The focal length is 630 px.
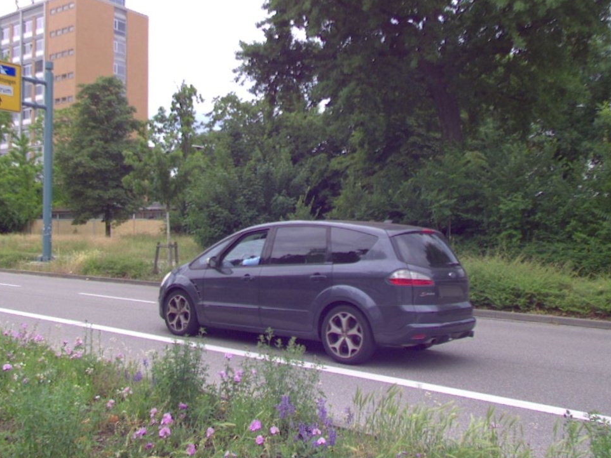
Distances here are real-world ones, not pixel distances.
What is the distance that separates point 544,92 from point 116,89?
2694cm

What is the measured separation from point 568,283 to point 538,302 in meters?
5.82

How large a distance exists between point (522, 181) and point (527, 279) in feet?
44.9

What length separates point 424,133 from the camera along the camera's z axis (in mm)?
32482

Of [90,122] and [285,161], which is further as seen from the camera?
[90,122]

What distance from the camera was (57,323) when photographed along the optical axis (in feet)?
32.9

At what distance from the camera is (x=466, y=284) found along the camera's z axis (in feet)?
20.8

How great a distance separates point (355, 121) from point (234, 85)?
645 centimetres

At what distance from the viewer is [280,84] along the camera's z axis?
24460mm

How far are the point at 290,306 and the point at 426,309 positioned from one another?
178 cm

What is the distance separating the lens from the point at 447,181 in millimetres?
20085

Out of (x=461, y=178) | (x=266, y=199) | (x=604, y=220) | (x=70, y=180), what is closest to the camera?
(x=604, y=220)

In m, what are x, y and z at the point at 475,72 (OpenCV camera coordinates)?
(5.73, -5.17, 21.92)

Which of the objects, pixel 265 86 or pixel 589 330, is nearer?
pixel 589 330

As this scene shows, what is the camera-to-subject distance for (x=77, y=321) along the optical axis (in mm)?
10324

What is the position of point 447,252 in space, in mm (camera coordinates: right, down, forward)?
(1438, 227, 6601)

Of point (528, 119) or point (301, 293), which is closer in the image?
point (301, 293)

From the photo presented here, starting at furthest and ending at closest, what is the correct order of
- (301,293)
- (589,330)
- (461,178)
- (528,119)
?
1. (528,119)
2. (461,178)
3. (589,330)
4. (301,293)

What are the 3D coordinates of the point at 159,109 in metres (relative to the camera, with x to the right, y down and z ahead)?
(-10.12, -8.05, 43.21)

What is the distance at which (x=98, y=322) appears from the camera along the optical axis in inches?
408

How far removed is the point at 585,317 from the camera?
11490 millimetres

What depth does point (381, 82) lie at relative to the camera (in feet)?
77.0

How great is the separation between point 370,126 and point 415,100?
4.18 meters
